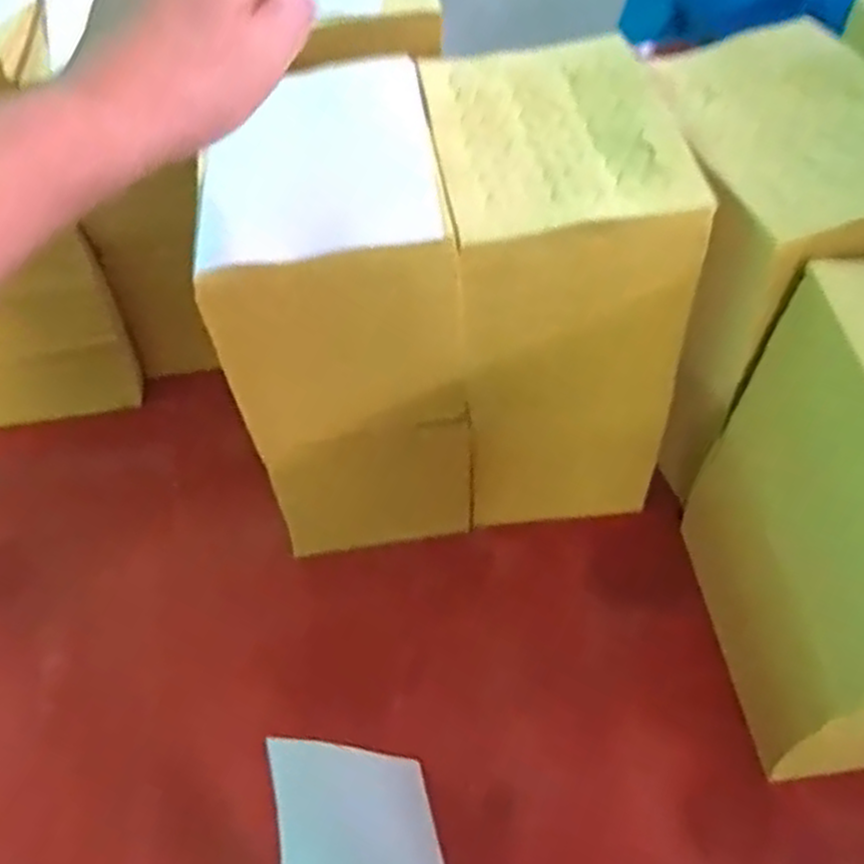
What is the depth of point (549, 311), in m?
0.419
